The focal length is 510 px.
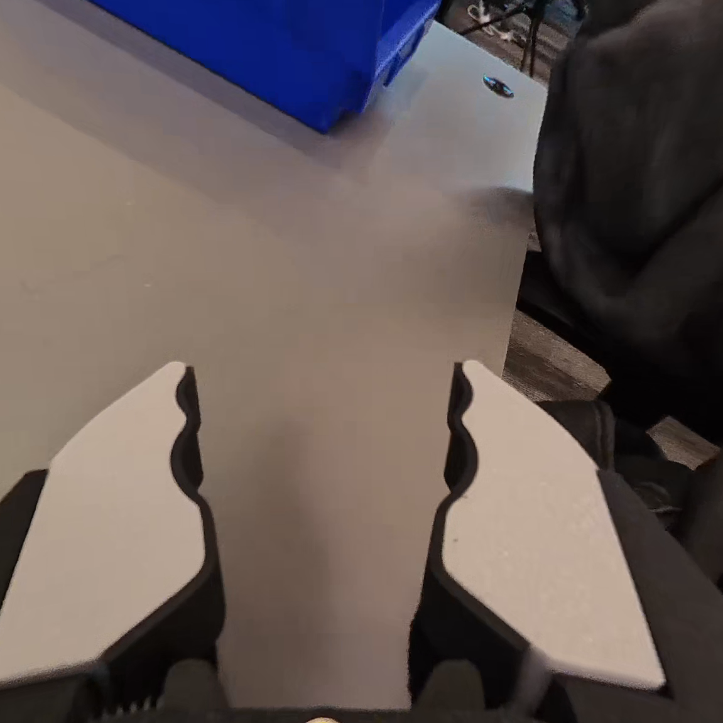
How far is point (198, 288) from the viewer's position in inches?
9.42

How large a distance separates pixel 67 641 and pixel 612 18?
0.40 metres

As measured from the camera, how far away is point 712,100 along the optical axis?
0.32m

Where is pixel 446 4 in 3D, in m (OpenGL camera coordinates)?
(0.243, 1.071, -1.663)

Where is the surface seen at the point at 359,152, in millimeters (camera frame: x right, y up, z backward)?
(-5, 143, -370)

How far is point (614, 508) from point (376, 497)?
0.449ft

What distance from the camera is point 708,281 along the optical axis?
0.34m

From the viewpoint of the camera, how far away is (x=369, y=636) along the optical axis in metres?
0.17

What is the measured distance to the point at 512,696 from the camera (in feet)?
0.21

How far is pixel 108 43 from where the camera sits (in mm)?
329

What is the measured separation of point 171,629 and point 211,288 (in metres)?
0.20

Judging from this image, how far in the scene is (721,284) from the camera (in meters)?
0.34

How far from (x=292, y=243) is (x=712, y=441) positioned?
357 mm

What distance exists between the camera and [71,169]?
0.826 ft

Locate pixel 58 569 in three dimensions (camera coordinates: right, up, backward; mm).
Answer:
(-43, -30, -66)

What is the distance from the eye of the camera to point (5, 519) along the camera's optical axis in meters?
0.07
